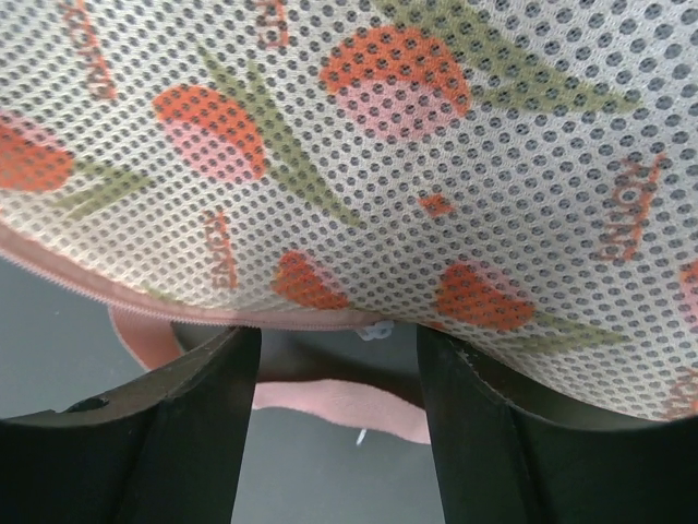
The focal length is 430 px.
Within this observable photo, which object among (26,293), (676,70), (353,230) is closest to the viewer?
(676,70)

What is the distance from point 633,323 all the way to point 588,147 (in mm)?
41

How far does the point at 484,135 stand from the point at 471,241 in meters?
0.02

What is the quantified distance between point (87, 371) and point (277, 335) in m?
0.09

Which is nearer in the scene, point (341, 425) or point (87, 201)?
point (87, 201)

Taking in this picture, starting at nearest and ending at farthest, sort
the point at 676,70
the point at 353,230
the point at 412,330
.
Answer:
the point at 676,70 < the point at 353,230 < the point at 412,330

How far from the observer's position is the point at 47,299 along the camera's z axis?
179 millimetres

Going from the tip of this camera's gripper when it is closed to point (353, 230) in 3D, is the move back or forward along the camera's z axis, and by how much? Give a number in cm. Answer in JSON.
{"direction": "back", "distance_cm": 4.9}

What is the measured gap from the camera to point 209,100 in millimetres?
90

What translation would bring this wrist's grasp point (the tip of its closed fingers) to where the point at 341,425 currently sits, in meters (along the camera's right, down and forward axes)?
(0.001, 0.042, 0.017)

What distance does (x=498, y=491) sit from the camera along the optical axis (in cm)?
7.2

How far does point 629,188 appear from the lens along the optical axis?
79 millimetres

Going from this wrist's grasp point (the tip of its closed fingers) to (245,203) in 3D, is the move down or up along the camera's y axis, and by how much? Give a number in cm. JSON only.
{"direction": "up", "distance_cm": 3.5}

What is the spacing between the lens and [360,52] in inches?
3.12

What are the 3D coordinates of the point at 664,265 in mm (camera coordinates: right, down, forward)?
(64, 0, 85)

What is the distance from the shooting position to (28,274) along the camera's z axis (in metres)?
0.18

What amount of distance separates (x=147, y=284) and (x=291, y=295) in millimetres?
40

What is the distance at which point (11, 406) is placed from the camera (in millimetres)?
193

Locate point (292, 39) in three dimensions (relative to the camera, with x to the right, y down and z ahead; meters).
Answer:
(-0.011, -0.043, 0.082)

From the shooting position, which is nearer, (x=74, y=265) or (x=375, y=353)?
(x=74, y=265)

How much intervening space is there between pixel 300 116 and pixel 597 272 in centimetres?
7.0

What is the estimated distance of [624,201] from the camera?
0.265ft

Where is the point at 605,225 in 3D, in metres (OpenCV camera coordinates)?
(0.051, -0.008, 0.084)

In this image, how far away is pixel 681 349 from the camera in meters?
0.09

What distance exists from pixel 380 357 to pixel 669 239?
0.321 feet

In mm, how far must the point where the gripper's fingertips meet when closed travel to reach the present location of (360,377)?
25

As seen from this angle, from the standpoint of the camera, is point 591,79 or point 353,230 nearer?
point 591,79
